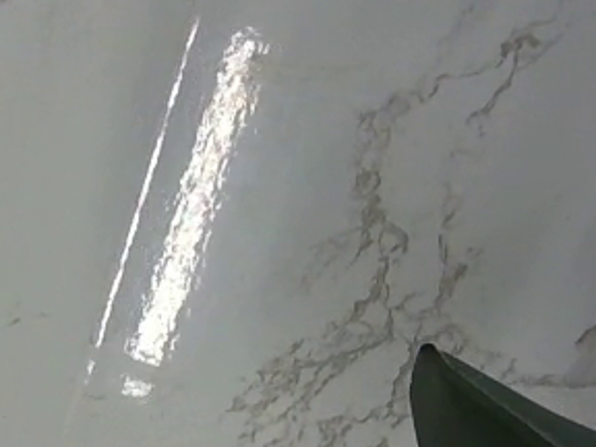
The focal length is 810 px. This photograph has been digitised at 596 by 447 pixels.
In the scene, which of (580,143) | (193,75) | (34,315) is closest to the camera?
(580,143)

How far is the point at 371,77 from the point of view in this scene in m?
0.212

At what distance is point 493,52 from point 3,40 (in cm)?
13.9

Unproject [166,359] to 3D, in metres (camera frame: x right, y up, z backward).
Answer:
(-0.039, -0.040, -0.236)

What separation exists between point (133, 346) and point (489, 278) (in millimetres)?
103

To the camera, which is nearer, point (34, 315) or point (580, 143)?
point (580, 143)

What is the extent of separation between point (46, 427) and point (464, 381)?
166mm

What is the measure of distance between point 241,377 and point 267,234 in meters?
0.042

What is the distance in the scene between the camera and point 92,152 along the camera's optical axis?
0.765ft

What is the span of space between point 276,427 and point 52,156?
4.07 inches

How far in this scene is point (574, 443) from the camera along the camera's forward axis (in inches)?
4.03

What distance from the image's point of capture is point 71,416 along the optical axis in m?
0.247

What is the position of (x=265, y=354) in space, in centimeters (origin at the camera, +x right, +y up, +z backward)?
(-0.9, -3.7, -22.8)

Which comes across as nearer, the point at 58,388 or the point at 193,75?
the point at 193,75

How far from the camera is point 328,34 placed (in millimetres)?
213

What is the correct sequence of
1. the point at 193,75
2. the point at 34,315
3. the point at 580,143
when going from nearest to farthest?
the point at 580,143 < the point at 193,75 < the point at 34,315

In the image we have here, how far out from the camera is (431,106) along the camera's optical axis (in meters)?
0.209

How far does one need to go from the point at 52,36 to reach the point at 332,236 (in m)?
0.100

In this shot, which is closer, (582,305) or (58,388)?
(582,305)

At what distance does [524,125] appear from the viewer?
0.205 meters

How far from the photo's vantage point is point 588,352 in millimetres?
208

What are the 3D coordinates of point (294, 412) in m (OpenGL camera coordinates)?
(-0.001, -0.053, -0.228)

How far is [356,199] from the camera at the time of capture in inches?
8.52
